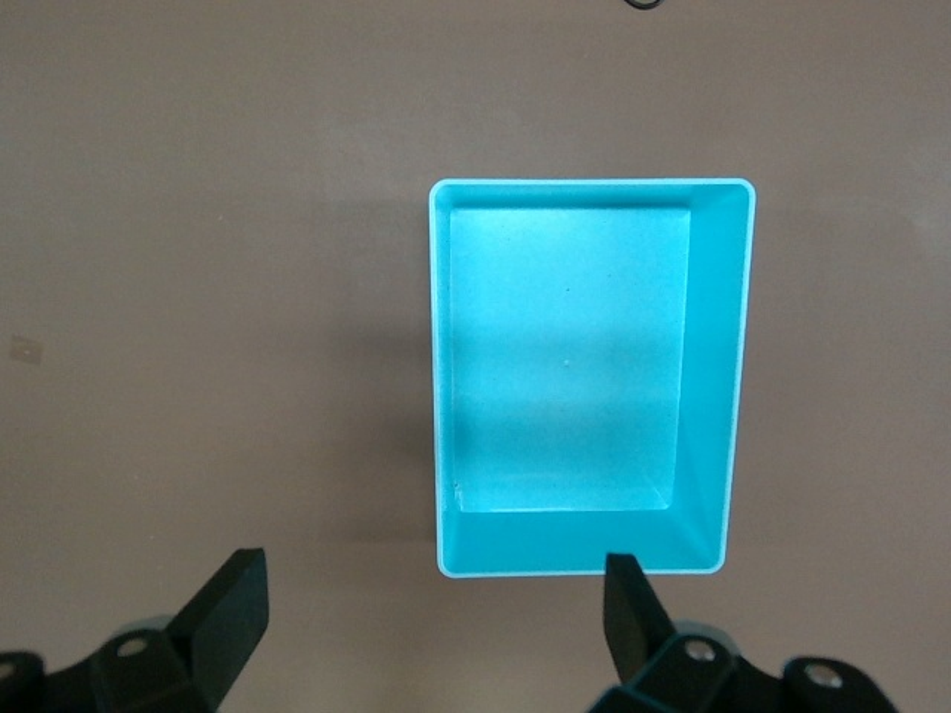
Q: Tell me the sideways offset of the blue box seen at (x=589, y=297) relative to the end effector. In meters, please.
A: 0.117 m right
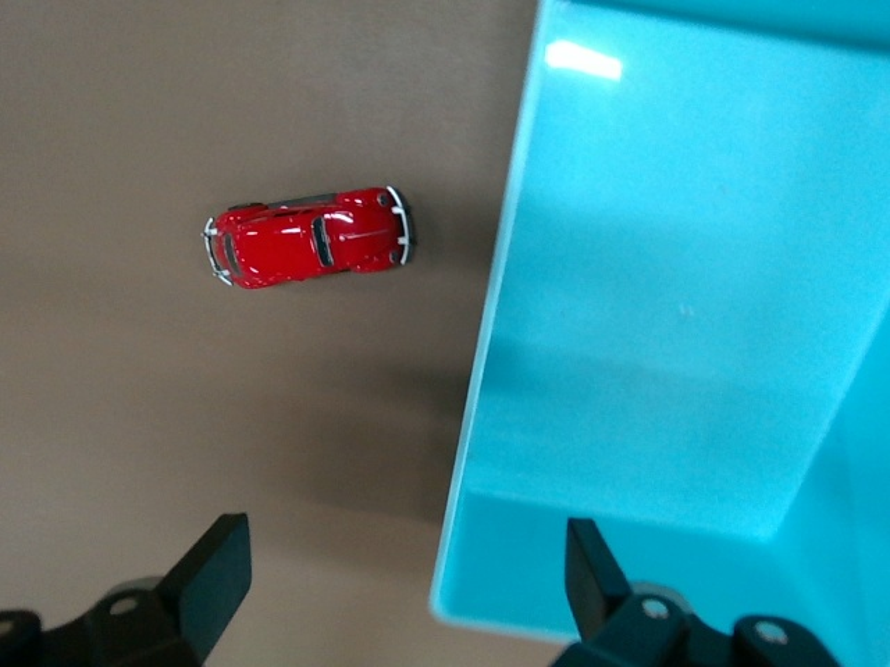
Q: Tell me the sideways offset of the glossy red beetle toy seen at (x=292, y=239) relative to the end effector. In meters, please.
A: 0.069 m left
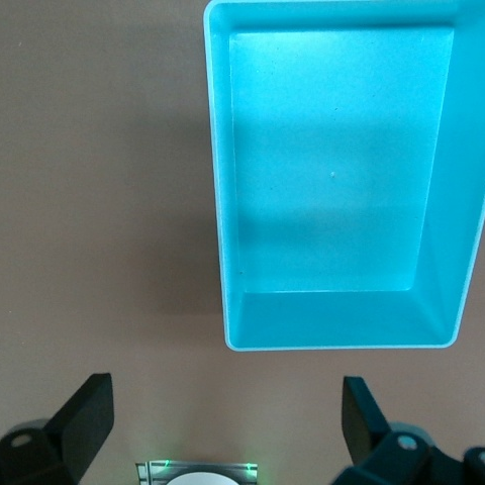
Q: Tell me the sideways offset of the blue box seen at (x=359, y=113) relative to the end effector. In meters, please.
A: 0.120 m right
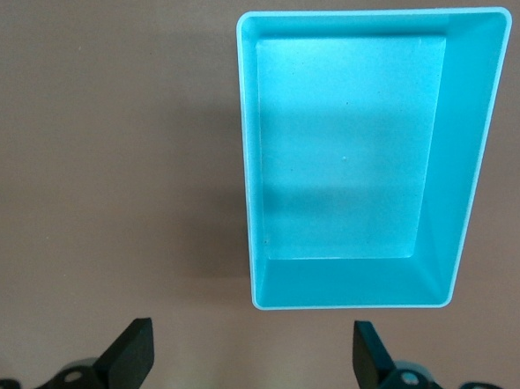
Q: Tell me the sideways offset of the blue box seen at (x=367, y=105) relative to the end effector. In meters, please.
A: 0.123 m right
